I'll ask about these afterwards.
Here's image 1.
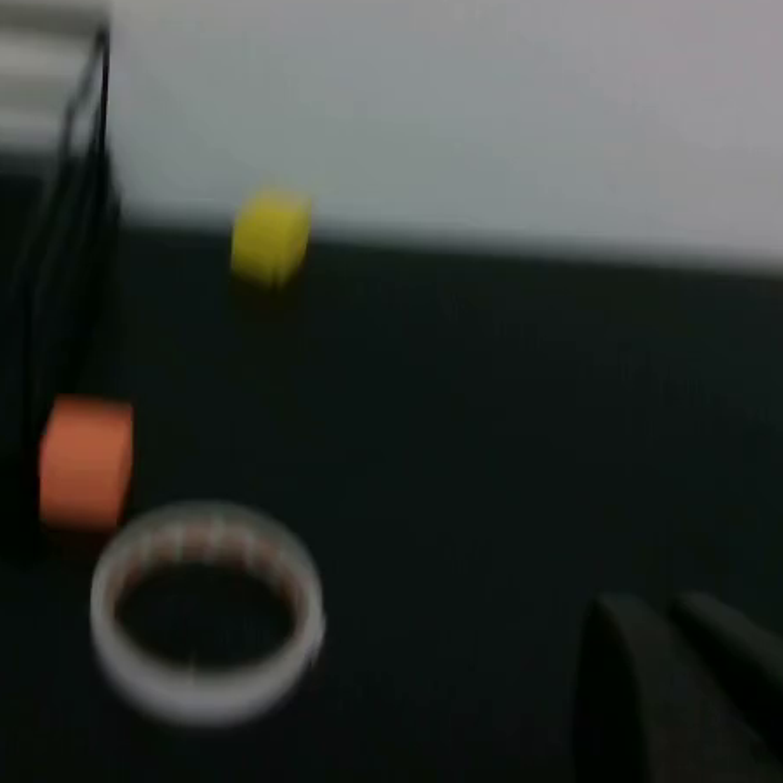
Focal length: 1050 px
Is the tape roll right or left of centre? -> left
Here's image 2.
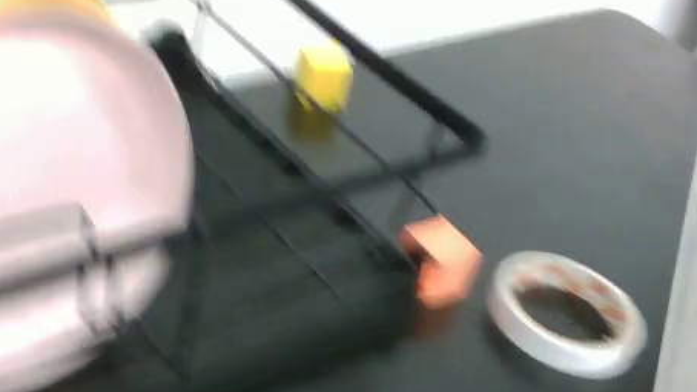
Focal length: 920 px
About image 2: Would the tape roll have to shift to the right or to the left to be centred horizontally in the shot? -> left
